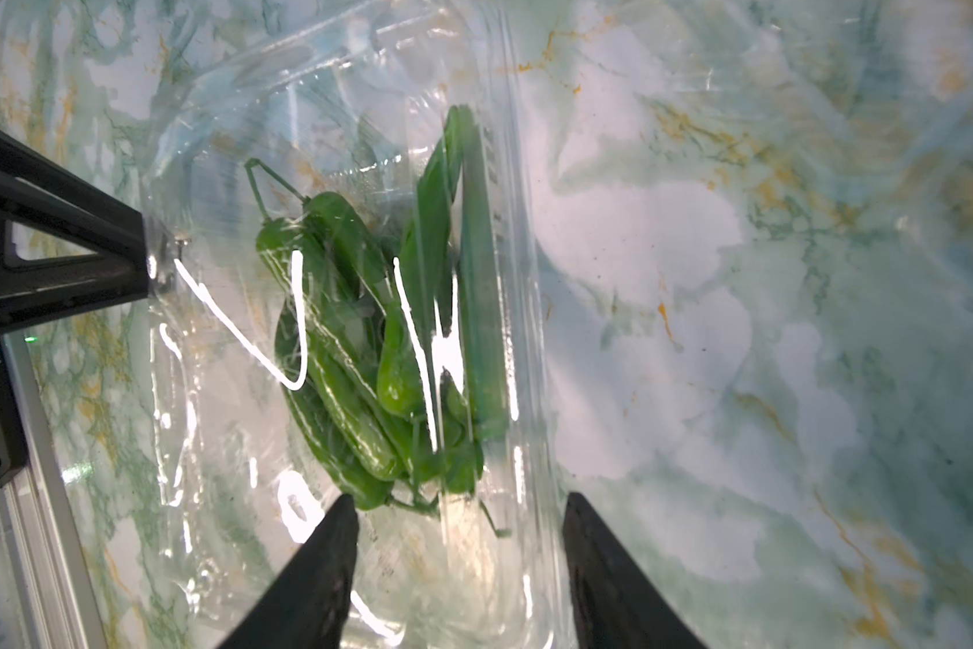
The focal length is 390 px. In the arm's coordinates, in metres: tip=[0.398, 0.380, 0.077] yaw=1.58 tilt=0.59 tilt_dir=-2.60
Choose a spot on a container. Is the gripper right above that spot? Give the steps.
Container: at (333, 103)
Spot straight below the gripper: (494, 444)
Offset right in the picture ≈ -0.077 m
Offset up in the picture ≈ 0.137 m
Picture right, in the arm's axes = (cos(yaw), sin(yaw)) = (cos(1.58), sin(1.58)) = (-0.009, 1.000)
Picture up, in the arm's axes = (-sin(yaw), cos(yaw)) = (-1.000, -0.009)
Move = offset right · picture right + offset up · picture up = -0.077 · (-0.009, 1.000) + 0.137 · (-1.000, -0.009) = (-0.136, -0.078) m
Goal = tip + move = (0.398, 0.380) + (-0.136, -0.078) = (0.262, 0.302) m
Length of the move = √((-0.136)² + (-0.078)²) = 0.157 m
Lined up (within 0.02 m)? 0.157 ≥ 0.02, so no
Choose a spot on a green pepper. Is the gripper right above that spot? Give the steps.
Green pepper: at (325, 440)
Spot straight below the gripper: (494, 444)
Offset right in the picture ≈ -0.061 m
Offset up in the picture ≈ 0.001 m
Picture right, in the arm's axes = (cos(yaw), sin(yaw)) = (cos(1.58), sin(1.58)) = (-0.009, 1.000)
Picture up, in the arm's axes = (-sin(yaw), cos(yaw)) = (-1.000, -0.009)
Move = offset right · picture right + offset up · picture up = -0.061 · (-0.009, 1.000) + 0.001 · (-1.000, -0.009) = (0.000, -0.061) m
Goal = tip + move = (0.398, 0.380) + (0.000, -0.061) = (0.398, 0.319) m
Length of the move = √(0.000² + (-0.061)²) = 0.061 m
Lined up (within 0.02 m)? 0.061 ≥ 0.02, so no
